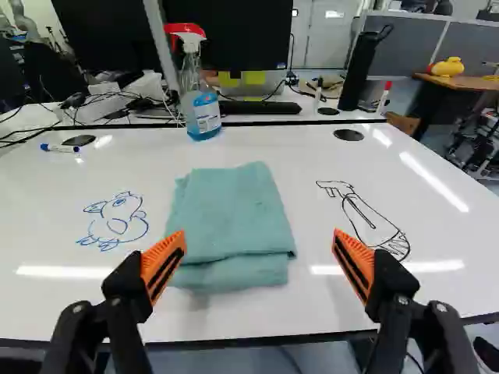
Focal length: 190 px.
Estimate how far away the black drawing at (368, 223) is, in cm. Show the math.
Actual size ≈ 19.2 cm
Edges: (321, 181), (405, 257)
Size in the image = √((405 - 321)² + (257 - 181)²) = 113 px
Depth = focal length · actual size / size in the image = 190 · 19.2 / 113 = 32.3 cm
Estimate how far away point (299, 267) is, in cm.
24.8
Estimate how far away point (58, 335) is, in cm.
8.6
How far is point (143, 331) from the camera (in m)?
0.196
